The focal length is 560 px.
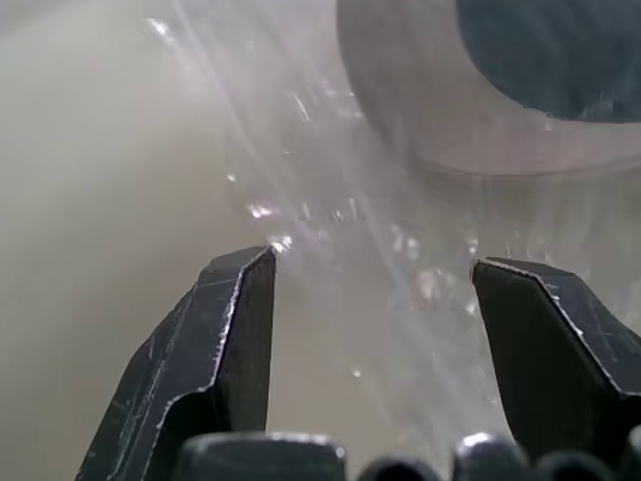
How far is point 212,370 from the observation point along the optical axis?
6.3cm

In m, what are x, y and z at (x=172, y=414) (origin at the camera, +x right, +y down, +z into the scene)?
(-0.016, 0.019, 0.060)

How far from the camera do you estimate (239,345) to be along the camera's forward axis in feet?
0.234

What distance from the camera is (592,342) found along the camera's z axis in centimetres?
6.6

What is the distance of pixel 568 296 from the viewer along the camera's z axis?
74mm

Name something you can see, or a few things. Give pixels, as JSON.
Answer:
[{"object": "cap", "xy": [624, 4]}]

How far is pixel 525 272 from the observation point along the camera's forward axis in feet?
0.272

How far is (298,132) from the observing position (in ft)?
0.759

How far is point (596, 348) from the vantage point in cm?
6.5

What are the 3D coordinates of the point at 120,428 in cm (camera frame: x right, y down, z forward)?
(-2.2, 2.0, 6.0)

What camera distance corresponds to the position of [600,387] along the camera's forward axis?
0.204 ft
